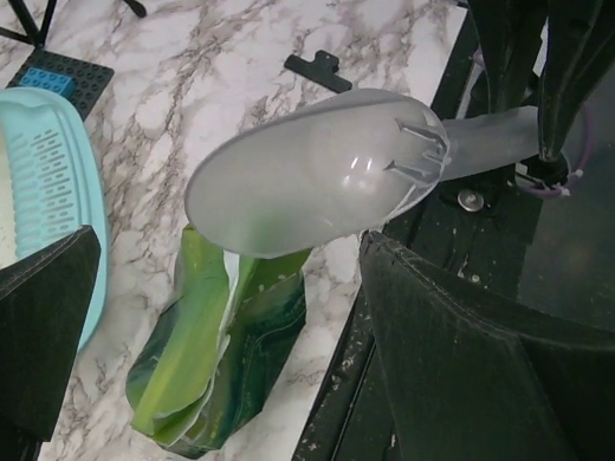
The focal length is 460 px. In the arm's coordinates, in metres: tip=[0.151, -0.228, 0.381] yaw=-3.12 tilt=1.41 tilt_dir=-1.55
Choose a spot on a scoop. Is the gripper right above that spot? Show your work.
Scoop: at (327, 171)
Going straight down, the gripper lands at: (241, 364)
Gap right in the image ~ 0.037 m
Gap up in the image ~ 0.032 m
Image right, in the arm's axes = (cos(yaw), sin(yaw)) = (cos(-3.12), sin(-3.12)) = (-1.000, -0.022)
Image up, in the arm's axes = (-sin(yaw), cos(yaw)) = (0.022, -1.000)
Move = gap right * image right + gap up * image up = 0.037 * (-1.000, -0.022) + 0.032 * (0.022, -1.000) = (-0.036, -0.033) m
Target = tip + move = (0.151, -0.228) + (-0.036, -0.033) = (0.115, -0.261) m
Distance to move = sqrt((-0.036)**2 + (-0.033)**2) = 0.049 m
Lined up (within 0.02 m)? 0.049 >= 0.02, so no
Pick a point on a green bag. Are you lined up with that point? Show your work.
Green bag: at (205, 371)
Going straight down, the gripper lands at: (241, 364)
Gap right in the image ~ -0.016 m
Gap up in the image ~ -0.022 m
Image right, in the arm's axes = (cos(yaw), sin(yaw)) = (cos(-3.12), sin(-3.12)) = (-1.000, -0.022)
Image up, in the arm's axes = (-sin(yaw), cos(yaw)) = (0.022, -1.000)
Move = gap right * image right + gap up * image up = -0.016 * (-1.000, -0.022) + (-0.022) * (0.022, -1.000) = (0.016, 0.022) m
Target = tip + move = (0.151, -0.228) + (0.016, 0.022) = (0.167, -0.206) m
Distance to move = sqrt(0.016**2 + 0.022**2) = 0.027 m
Lined up (within 0.02 m)? 0.027 >= 0.02, so no
